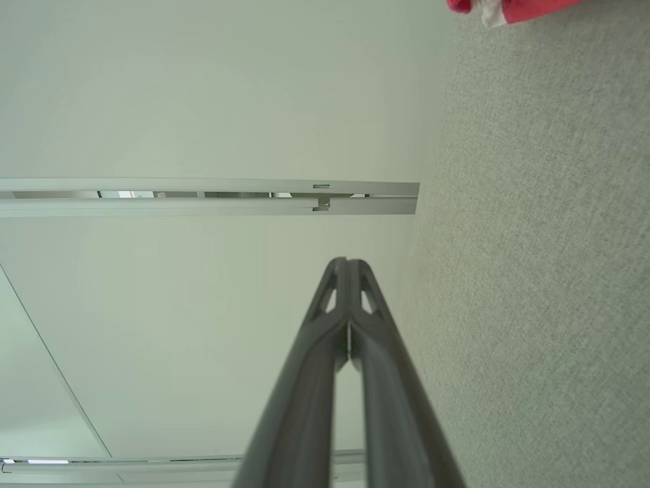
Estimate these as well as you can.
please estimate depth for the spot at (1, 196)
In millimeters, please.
664 mm

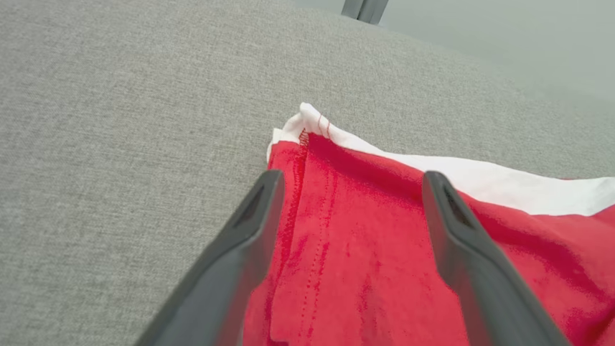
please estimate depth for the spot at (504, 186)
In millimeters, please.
208 mm

